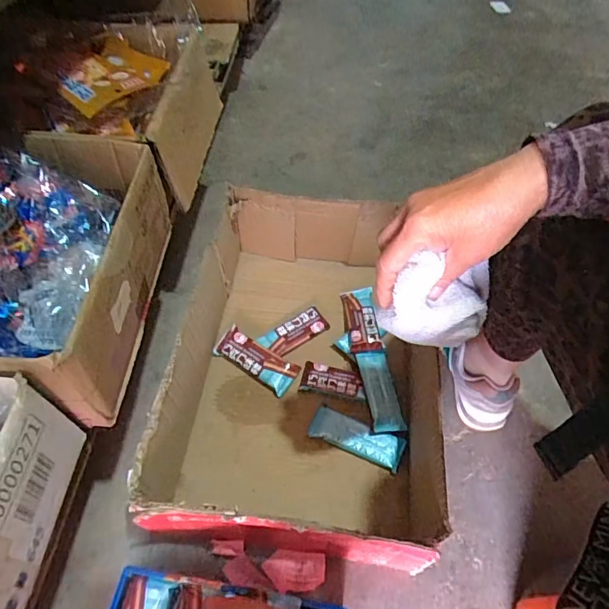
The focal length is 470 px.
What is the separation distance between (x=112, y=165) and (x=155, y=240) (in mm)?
97

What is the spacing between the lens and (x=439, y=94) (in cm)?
115.4

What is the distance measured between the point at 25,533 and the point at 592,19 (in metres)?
1.819

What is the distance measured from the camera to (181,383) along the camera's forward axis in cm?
57.9

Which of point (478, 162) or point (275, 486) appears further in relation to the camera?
point (478, 162)

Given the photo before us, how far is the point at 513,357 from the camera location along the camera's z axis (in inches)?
21.99

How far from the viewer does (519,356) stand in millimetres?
557

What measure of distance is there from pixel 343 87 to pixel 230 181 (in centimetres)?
41.7

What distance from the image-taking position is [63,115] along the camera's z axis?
57.7 centimetres

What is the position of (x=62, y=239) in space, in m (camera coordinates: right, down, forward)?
(-0.249, -0.066, 0.478)

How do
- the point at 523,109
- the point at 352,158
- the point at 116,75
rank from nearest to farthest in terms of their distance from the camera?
the point at 116,75, the point at 352,158, the point at 523,109

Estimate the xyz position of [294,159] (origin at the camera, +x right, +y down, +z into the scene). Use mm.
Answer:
(-22, -314, 1008)

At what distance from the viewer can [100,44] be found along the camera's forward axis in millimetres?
651

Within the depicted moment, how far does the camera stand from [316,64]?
1.222 metres

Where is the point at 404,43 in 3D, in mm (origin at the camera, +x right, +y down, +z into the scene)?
(270, -704, 1257)

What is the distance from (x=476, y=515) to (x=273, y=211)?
0.526 metres

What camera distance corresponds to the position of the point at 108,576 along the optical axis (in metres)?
0.557

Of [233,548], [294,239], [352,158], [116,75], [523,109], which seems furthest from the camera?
[523,109]

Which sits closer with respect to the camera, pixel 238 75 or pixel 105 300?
pixel 105 300

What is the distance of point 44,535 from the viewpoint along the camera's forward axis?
0.388 m

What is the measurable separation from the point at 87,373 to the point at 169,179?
288mm

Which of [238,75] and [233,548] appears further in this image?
[238,75]

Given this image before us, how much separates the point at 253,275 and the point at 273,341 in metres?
0.144
